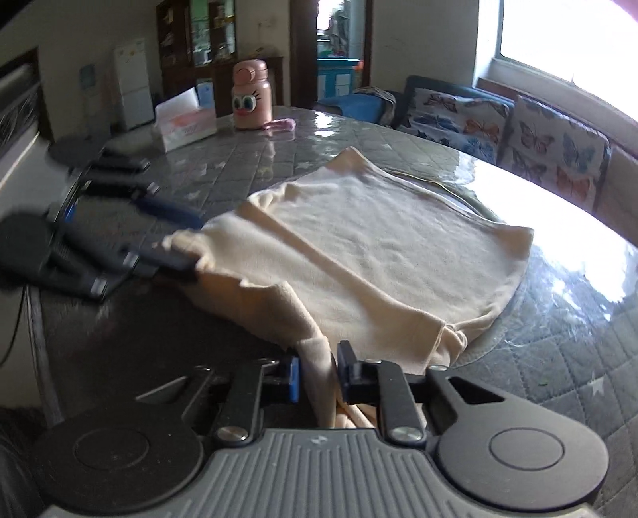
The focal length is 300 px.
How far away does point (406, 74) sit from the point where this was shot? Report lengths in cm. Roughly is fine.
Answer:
165 cm.
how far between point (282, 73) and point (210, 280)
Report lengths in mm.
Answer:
2903 mm.
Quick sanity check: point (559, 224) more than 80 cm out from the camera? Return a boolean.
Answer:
False
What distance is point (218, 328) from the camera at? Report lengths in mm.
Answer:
203 mm.
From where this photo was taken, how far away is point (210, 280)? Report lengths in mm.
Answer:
181 mm.
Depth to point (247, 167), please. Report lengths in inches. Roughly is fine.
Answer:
16 in.
